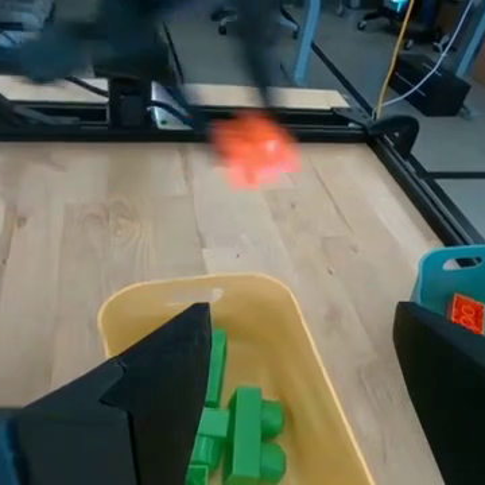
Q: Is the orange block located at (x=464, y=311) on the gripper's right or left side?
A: Right.
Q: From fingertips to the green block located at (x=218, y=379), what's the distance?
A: 9.1 in.
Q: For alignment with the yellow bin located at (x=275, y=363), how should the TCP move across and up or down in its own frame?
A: 0.1 in right; 6.3 in down.
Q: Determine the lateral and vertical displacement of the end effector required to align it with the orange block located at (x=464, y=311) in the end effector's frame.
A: 7.3 in right; 6.0 in down.
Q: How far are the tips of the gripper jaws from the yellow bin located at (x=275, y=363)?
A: 10.2 in.
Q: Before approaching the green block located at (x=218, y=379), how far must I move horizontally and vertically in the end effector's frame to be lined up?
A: 1.6 in left; 5.9 in down.
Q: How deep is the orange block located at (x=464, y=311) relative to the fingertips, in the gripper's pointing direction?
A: 10.8 in.
